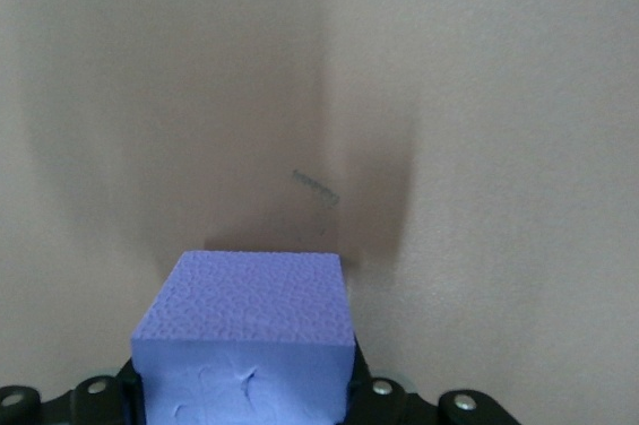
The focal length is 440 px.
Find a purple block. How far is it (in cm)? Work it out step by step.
Pixel: (243, 344)
Edge pixels: (132, 357), (353, 357)
Size in the image = 353 − 132 = 221 px
Actual size ≈ 5.8 cm
Distance from the camera = focal length × actual size ÷ size in the image = 440 × 5.8 ÷ 221 = 11.5 cm
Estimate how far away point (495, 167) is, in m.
0.15
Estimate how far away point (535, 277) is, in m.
0.16
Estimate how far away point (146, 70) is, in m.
0.16
